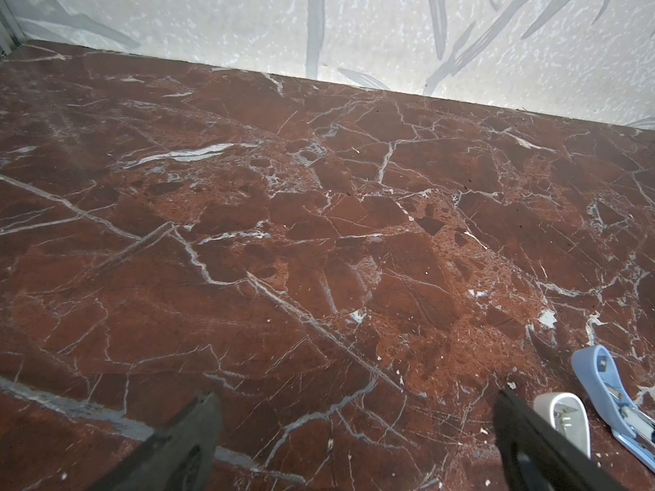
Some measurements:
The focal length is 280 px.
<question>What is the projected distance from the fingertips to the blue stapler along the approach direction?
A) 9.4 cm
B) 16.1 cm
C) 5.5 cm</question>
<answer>C) 5.5 cm</answer>
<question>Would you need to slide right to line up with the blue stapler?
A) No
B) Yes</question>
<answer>B) Yes</answer>
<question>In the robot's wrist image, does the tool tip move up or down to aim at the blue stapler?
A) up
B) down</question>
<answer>B) down</answer>
